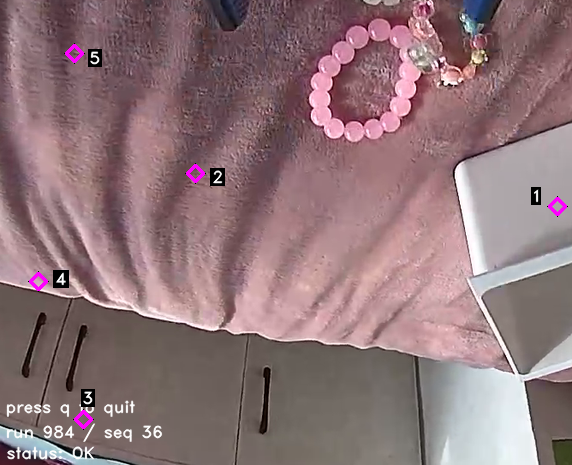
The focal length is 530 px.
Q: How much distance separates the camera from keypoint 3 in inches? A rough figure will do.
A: 33
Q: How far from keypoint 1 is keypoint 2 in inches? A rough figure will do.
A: 9
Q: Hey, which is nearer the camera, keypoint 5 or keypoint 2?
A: keypoint 5
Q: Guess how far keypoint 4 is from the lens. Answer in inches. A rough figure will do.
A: 18
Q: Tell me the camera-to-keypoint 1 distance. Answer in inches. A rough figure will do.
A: 11
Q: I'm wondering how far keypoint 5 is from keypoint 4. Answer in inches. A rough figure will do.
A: 11
